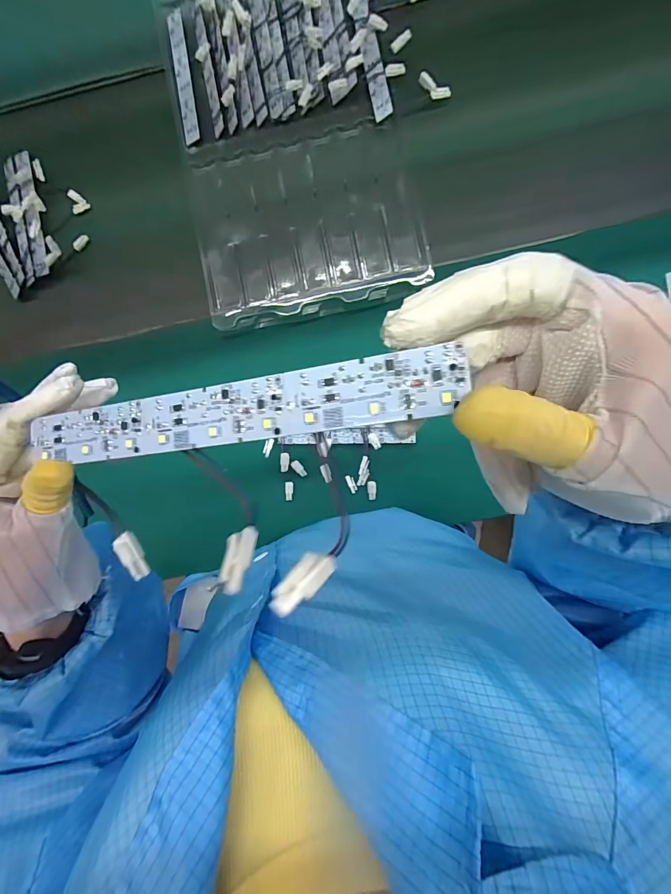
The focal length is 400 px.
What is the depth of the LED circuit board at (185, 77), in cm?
58.5
